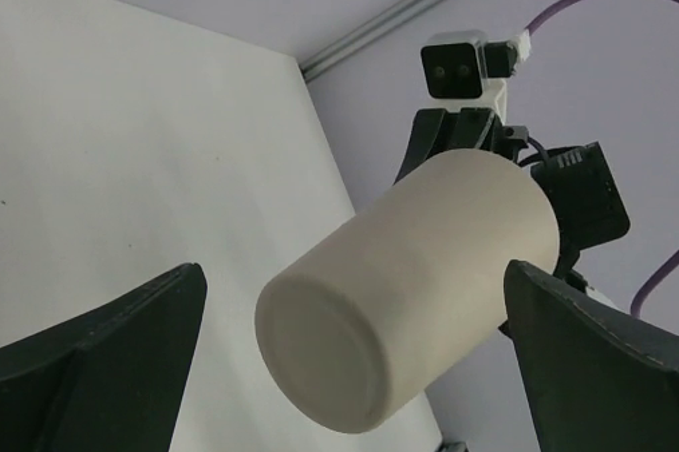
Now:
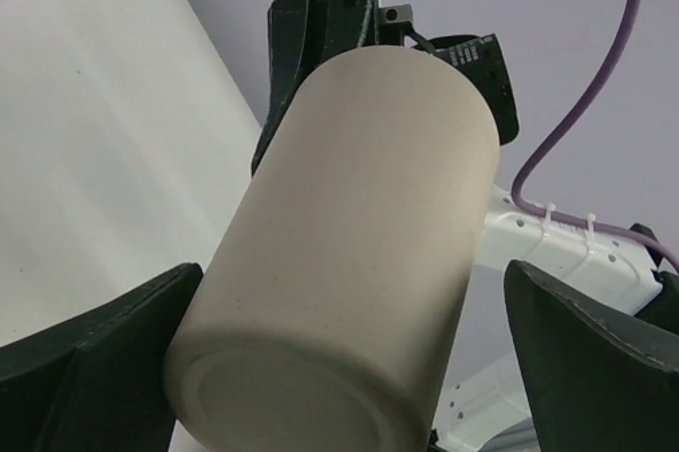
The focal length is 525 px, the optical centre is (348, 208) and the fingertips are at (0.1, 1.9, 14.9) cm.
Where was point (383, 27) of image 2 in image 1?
[501, 140]
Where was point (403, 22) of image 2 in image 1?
[518, 138]
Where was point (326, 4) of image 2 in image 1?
[456, 117]
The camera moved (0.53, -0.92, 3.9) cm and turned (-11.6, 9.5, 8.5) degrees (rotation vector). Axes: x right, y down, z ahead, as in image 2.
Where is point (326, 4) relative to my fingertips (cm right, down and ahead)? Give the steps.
Same point in image 1: (456, 117)
Lens distortion: too large to triangulate
Estimated depth ≈ 26.4 cm
Right of the camera = (x - centre x) * depth / focal length = (326 - 348) * 26.4 / 525 = -1.1 cm
Down from the camera = (y - centre y) * depth / focal length = (4 - 208) * 26.4 / 525 = -10.3 cm
Offset = (right, down, depth) - fingertips = (-1.1, -10.3, 26.4) - (0.1, 1.9, 14.9) = (-1.2, -12.2, 11.5) cm
Is that point where the fingertips would close? no
